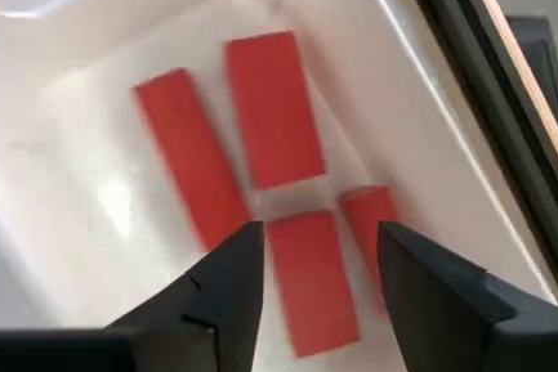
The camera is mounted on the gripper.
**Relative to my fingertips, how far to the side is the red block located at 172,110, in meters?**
left by 0.060 m

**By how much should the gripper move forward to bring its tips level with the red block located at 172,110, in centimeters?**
7.7 cm

